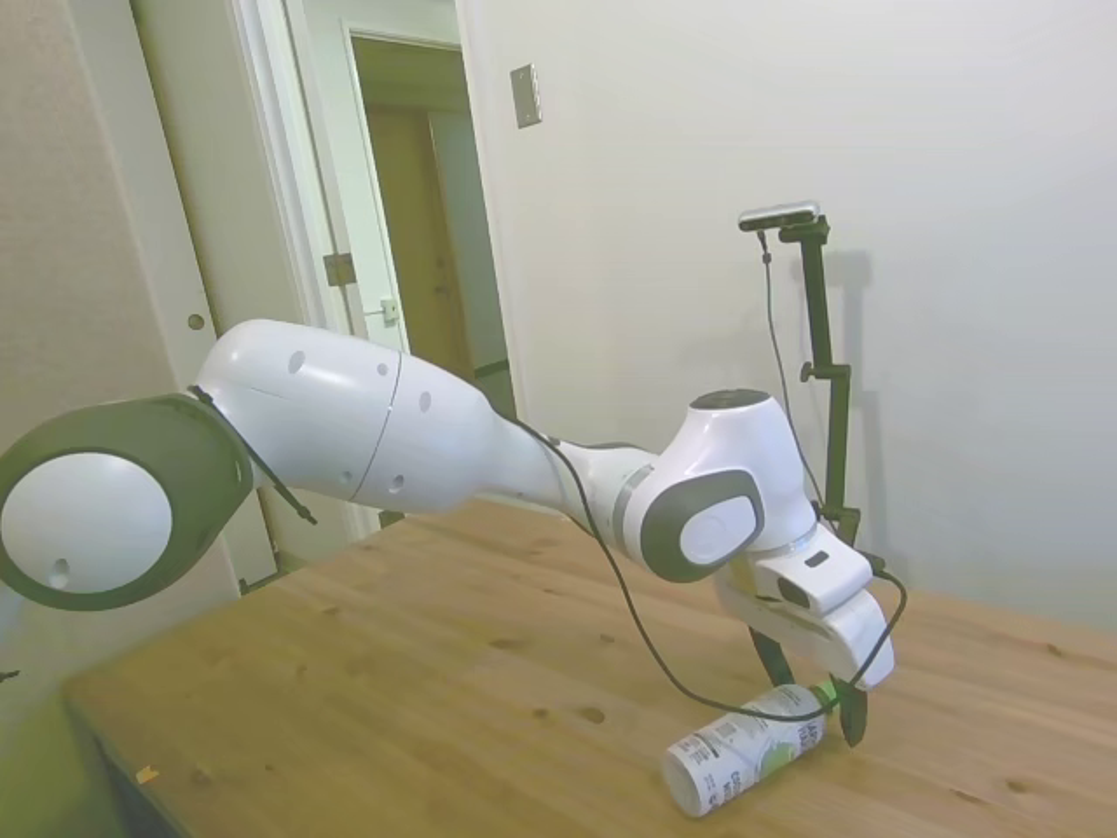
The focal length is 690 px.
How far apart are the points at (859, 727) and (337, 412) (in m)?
0.533
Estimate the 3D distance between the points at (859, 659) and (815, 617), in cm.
4.3
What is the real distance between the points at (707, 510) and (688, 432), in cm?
7.1
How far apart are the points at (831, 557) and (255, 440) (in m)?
0.448
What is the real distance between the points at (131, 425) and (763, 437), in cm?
43.4
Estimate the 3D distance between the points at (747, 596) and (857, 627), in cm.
13.5
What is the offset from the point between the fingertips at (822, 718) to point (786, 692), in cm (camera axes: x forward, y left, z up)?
3.1, 2.6, 1.3
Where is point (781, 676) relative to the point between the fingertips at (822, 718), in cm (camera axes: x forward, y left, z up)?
2.6, 3.2, 3.1
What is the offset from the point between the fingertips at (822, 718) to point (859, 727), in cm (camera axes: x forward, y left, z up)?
-5.2, -1.3, 1.5
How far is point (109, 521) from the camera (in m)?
0.326
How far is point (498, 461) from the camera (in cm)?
56.6
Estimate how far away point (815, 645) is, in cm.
59.6
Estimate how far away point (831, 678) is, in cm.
60.9
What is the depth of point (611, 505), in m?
0.577
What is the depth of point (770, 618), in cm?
64.7
